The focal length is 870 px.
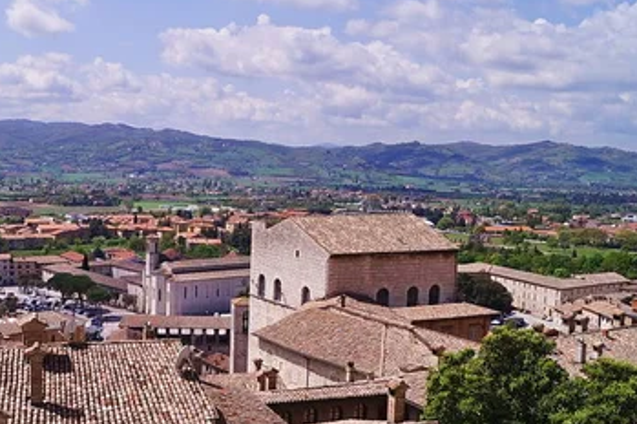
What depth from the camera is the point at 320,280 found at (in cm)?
3833

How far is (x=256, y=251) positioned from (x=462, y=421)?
25.0 m

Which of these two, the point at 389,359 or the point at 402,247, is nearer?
the point at 389,359

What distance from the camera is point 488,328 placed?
3763 cm

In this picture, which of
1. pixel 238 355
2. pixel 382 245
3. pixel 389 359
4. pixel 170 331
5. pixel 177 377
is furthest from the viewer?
pixel 170 331

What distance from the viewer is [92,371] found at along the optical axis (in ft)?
54.7

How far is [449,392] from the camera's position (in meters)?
20.0

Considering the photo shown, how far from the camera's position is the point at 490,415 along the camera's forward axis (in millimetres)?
19517

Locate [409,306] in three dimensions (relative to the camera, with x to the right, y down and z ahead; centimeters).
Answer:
(412, 430, 4035)

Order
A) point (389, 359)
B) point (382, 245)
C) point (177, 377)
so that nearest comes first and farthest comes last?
point (177, 377) → point (389, 359) → point (382, 245)

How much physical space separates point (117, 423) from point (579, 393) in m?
10.6

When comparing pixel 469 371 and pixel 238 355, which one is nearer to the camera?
pixel 469 371

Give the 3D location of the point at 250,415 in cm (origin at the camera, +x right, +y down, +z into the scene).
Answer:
(-148, 447, 1899)

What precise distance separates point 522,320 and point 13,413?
71.2 metres

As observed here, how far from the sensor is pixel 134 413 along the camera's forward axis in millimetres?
15213

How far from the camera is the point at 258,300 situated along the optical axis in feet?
142

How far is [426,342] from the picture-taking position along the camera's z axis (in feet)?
96.6

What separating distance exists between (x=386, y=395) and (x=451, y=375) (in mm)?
3783

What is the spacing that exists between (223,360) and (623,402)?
3468 centimetres

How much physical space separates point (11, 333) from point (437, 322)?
19.0m

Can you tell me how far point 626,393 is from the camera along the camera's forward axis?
2002cm

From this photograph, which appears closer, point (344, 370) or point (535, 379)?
point (535, 379)

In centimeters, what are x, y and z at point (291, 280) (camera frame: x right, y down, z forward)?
(-129, 319, 4061)
